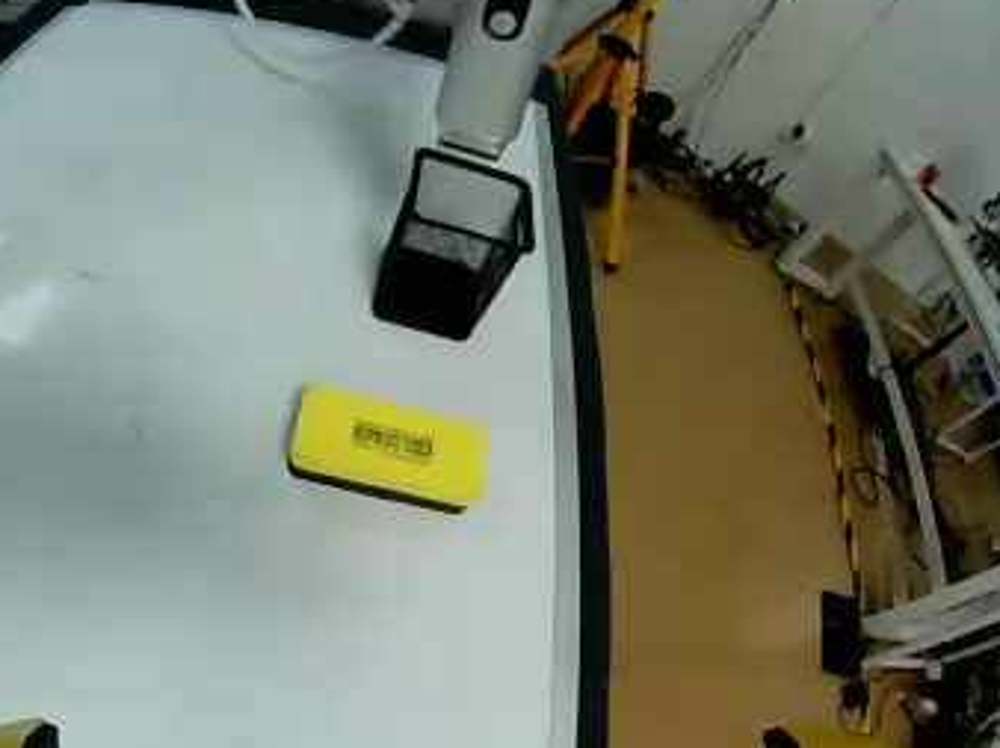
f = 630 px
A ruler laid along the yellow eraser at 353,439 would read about 10.9cm.
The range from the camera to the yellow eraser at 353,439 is 34.2cm.
